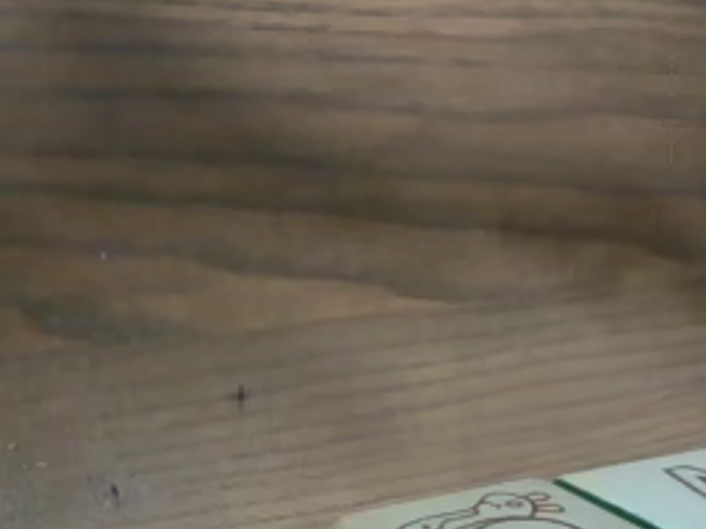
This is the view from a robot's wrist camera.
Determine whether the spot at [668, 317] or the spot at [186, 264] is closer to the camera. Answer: the spot at [186, 264]
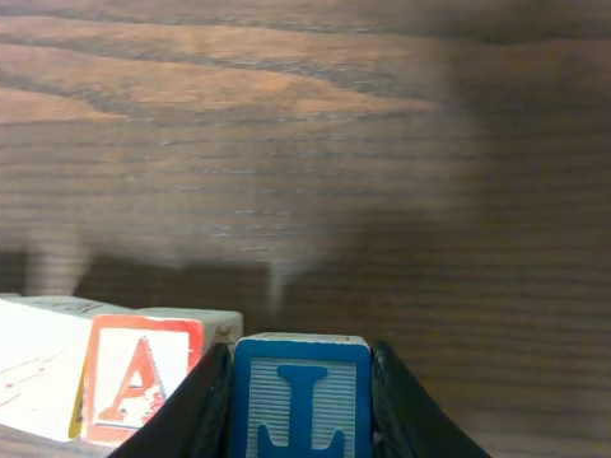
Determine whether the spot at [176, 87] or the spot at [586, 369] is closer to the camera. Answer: the spot at [586, 369]
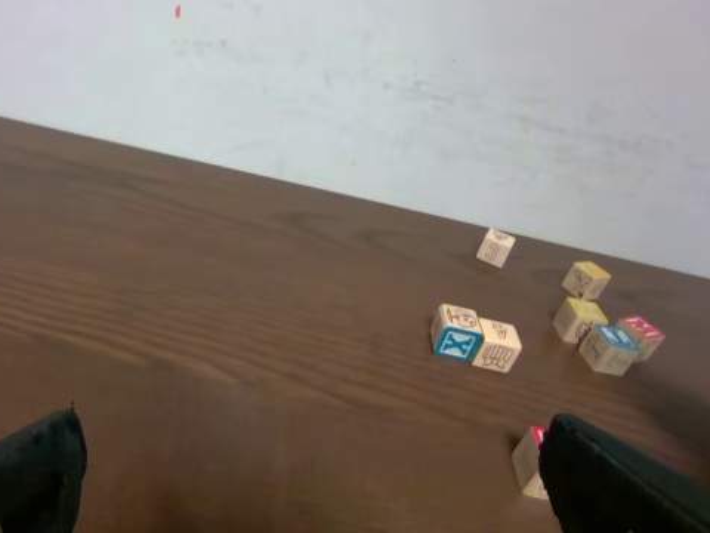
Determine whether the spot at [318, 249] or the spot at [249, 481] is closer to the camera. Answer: the spot at [249, 481]
